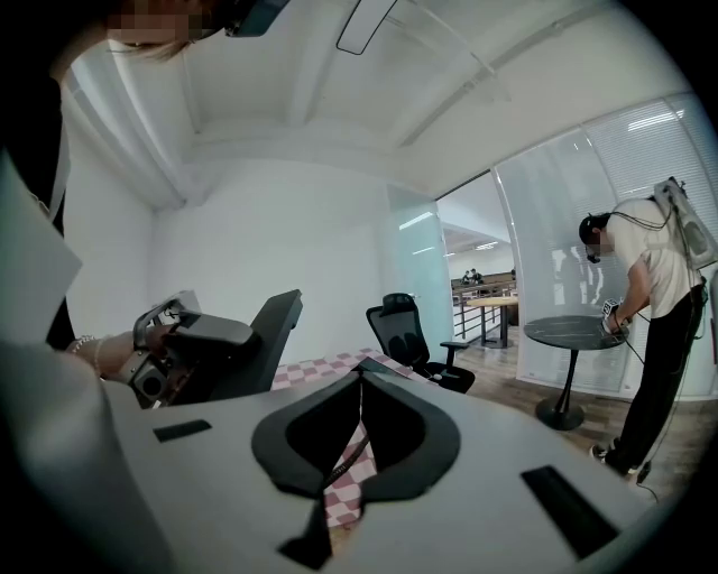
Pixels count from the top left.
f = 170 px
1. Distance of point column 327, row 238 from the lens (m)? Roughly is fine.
1.6 m
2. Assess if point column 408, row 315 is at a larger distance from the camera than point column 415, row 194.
Nope
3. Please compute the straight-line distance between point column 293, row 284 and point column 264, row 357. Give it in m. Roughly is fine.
1.4 m
